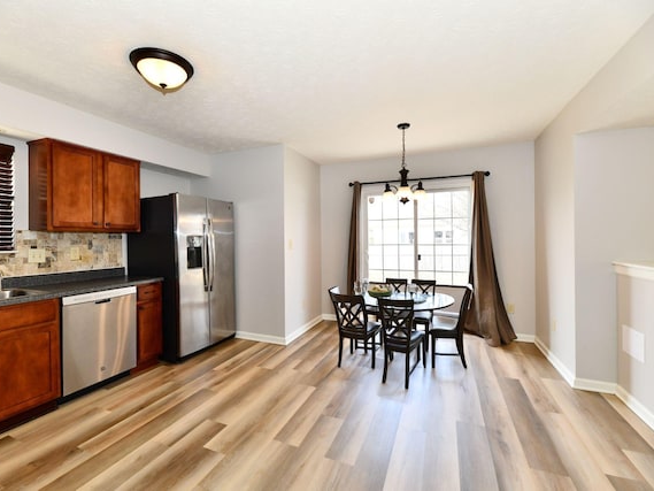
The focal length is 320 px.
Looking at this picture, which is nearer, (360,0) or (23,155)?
(360,0)

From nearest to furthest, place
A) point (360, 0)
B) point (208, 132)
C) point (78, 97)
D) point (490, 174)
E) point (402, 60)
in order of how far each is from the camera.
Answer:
point (360, 0) → point (402, 60) → point (78, 97) → point (208, 132) → point (490, 174)

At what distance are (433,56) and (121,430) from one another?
11.5 ft

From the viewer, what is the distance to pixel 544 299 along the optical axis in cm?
399

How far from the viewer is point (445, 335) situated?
3343 millimetres

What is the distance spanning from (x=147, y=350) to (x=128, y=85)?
260 centimetres

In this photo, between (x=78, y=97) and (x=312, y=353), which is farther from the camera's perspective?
(x=312, y=353)

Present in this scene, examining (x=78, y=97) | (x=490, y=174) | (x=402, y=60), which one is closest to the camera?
(x=402, y=60)

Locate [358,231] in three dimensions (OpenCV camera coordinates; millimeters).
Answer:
(482, -219, 5084)

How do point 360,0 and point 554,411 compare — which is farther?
point 554,411

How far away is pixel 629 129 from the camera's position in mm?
2834

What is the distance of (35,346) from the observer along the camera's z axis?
7.88 feet

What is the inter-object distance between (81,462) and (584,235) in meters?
4.24

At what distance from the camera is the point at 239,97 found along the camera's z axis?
2785 mm

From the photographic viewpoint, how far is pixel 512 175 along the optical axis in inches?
175

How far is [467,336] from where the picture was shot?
446 cm

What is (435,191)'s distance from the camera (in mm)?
4801

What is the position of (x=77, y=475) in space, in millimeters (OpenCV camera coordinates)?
(-1493, 1374, 1839)

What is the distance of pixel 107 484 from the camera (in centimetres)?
178

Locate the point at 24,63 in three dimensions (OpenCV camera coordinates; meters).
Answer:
(-2.16, -1.29, 2.18)

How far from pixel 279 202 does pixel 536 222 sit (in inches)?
132

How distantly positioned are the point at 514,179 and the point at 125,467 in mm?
5066

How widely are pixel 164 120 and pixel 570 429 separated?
4429mm
